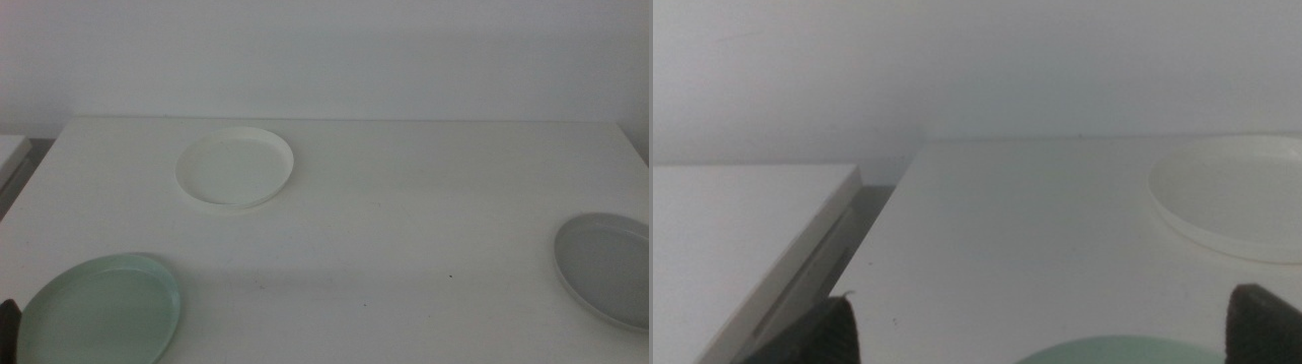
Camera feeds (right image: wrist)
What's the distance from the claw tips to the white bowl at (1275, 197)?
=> It measures 43.4 cm.
